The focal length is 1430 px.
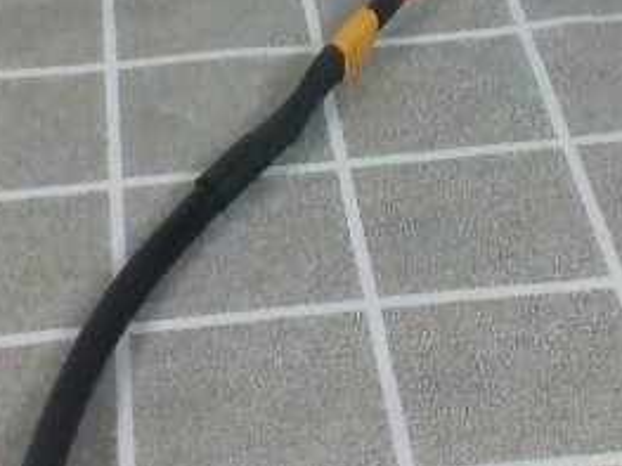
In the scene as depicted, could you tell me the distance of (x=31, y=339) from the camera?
274 millimetres

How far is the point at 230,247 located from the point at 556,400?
2.78 inches

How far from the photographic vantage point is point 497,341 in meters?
0.273

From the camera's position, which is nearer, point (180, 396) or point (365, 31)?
point (180, 396)

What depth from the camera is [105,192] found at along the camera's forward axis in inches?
11.81

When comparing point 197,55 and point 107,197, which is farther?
point 197,55

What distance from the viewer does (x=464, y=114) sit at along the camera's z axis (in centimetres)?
31.5

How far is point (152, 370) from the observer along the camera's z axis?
26.9 centimetres

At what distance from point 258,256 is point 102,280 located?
31 mm

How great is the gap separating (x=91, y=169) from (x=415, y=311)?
7.8 centimetres

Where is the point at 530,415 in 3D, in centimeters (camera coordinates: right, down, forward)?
(3.9, 3.2, 26.2)

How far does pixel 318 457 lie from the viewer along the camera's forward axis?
256 mm

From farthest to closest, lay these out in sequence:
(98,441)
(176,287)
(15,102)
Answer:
(15,102), (176,287), (98,441)

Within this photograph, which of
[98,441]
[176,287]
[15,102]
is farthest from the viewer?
[15,102]

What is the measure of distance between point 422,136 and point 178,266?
6.3cm

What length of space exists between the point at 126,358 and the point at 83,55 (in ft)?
0.297

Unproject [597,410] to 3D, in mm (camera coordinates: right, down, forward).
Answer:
(51, 31, 262)

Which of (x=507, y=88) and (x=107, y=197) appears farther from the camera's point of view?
(x=507, y=88)

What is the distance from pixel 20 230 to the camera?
29.3 cm

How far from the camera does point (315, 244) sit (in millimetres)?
290

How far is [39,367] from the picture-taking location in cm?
26.9

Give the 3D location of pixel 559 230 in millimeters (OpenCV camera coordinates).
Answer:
(50, -1, 292)
